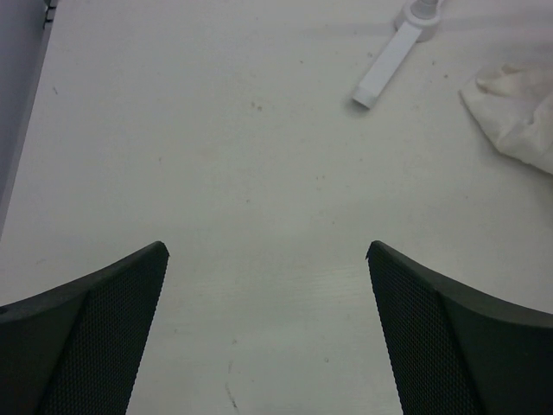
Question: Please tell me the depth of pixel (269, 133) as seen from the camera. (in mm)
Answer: It's about 429 mm away.

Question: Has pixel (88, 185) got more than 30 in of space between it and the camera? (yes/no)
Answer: No.

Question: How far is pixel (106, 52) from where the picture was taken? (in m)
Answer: Maybe 0.485 m.

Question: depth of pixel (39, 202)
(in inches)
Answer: Estimated at 15.6 in.

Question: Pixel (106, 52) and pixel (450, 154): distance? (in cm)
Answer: Around 49.7 cm.

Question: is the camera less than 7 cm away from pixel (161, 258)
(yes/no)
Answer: No.

